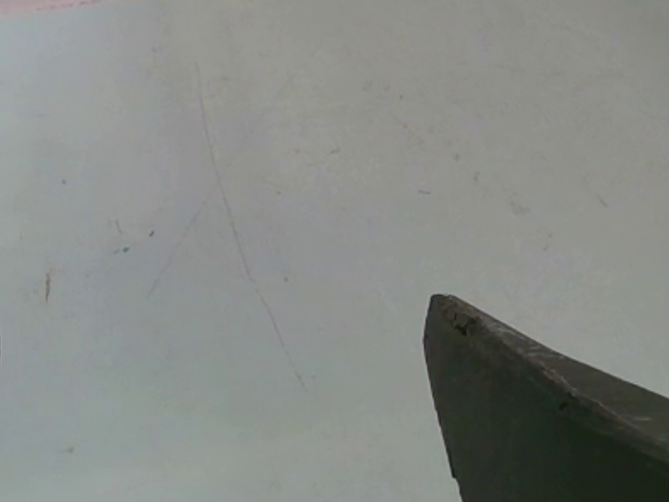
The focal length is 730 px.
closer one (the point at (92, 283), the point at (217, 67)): The point at (92, 283).
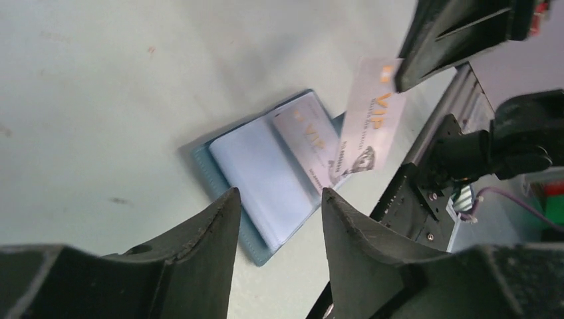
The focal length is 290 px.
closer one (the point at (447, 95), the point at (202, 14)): The point at (202, 14).
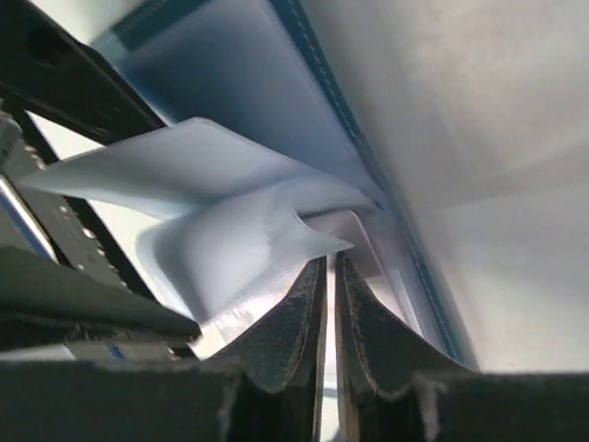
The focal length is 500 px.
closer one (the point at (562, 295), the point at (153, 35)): The point at (562, 295).
